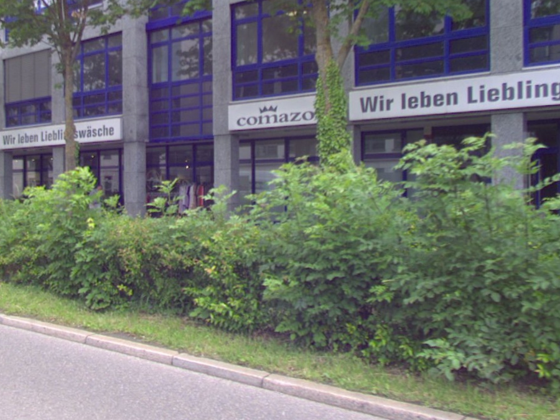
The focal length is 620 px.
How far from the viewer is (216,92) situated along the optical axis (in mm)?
18119

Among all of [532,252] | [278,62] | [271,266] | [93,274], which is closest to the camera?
[532,252]

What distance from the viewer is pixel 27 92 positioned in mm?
22822

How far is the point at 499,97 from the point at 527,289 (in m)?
10.2

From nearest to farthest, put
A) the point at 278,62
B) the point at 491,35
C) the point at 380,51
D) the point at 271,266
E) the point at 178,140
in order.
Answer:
the point at 271,266
the point at 491,35
the point at 380,51
the point at 278,62
the point at 178,140

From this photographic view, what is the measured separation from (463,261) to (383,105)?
10.8m

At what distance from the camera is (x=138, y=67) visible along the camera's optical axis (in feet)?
65.2

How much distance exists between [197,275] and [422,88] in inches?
383

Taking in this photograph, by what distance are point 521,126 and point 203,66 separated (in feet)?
30.4

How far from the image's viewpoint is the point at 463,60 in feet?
48.8

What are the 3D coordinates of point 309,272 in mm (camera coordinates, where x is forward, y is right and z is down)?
(5715, 242, 543)

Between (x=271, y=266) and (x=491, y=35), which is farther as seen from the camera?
(x=491, y=35)

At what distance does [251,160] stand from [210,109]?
2555mm

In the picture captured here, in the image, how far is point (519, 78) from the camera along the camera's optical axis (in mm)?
14007

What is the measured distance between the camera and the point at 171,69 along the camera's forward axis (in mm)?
19833

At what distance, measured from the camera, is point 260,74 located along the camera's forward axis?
57.4 ft

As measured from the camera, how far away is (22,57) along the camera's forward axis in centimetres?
2289

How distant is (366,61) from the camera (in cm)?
1580

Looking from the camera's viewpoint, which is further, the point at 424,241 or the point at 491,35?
the point at 491,35

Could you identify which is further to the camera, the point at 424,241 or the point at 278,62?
the point at 278,62

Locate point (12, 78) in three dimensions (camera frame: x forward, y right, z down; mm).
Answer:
(23263, -10627, -5110)

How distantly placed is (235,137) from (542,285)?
45.7ft

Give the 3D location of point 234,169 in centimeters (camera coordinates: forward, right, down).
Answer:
(1818, -134, -114)
